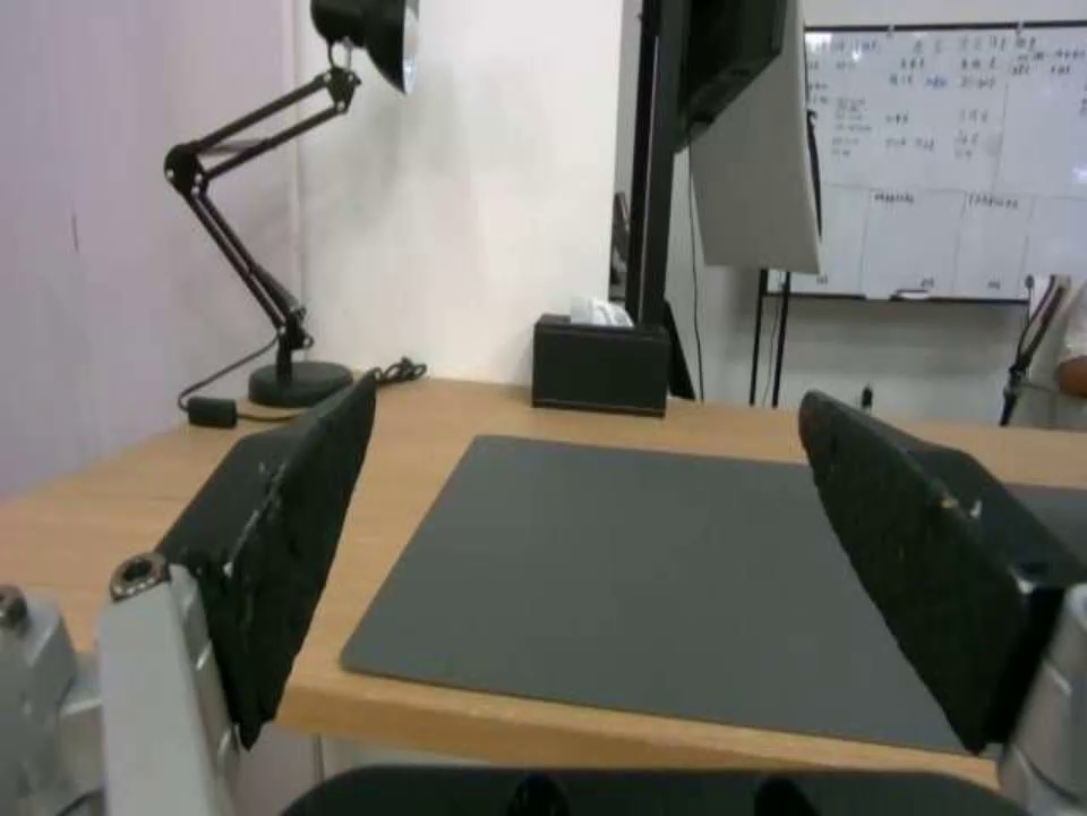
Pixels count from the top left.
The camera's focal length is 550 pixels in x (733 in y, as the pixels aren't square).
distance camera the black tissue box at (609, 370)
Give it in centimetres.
Somewhere near 83 cm.
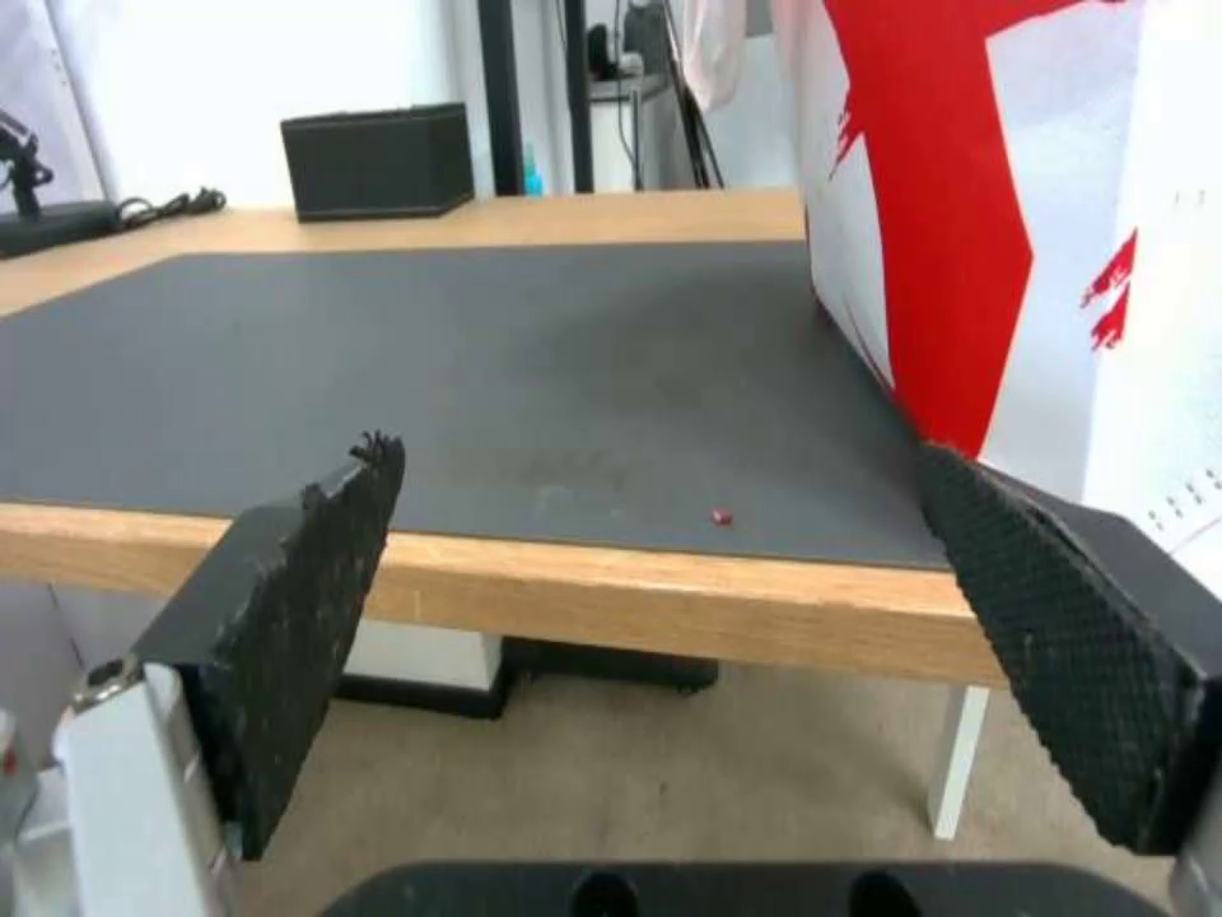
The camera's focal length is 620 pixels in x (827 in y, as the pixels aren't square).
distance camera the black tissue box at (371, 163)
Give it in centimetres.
Somewhere near 77 cm.
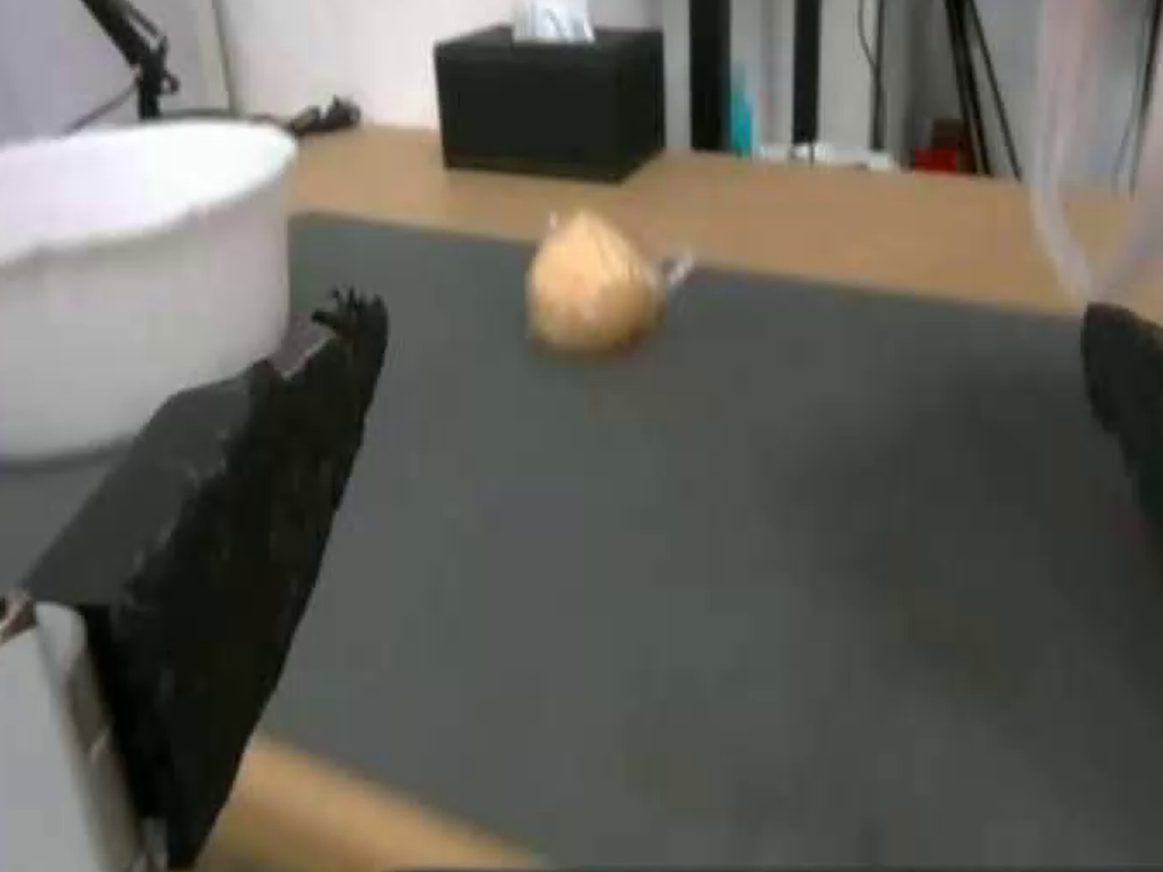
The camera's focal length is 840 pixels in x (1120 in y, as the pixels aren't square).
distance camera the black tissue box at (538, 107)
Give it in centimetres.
Somewhere near 81 cm.
